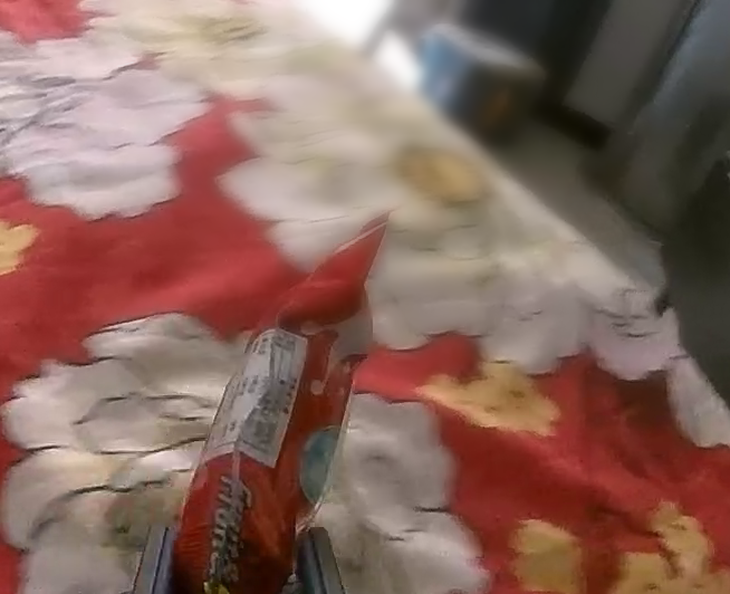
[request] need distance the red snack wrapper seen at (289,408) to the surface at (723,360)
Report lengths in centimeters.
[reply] 108.8 centimetres
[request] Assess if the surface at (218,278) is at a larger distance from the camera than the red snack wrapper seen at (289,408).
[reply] yes
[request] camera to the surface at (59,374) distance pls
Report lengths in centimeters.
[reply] 15.3 centimetres
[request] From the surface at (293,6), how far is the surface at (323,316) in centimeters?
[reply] 33.2 centimetres
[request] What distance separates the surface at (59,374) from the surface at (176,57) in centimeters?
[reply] 19.5 centimetres
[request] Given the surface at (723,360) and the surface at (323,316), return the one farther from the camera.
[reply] the surface at (723,360)
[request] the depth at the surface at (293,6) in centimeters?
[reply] 40.1 centimetres
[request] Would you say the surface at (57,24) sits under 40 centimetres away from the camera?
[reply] yes
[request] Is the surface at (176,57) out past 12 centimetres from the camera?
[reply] yes
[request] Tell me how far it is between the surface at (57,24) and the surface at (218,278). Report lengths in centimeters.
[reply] 19.7 centimetres
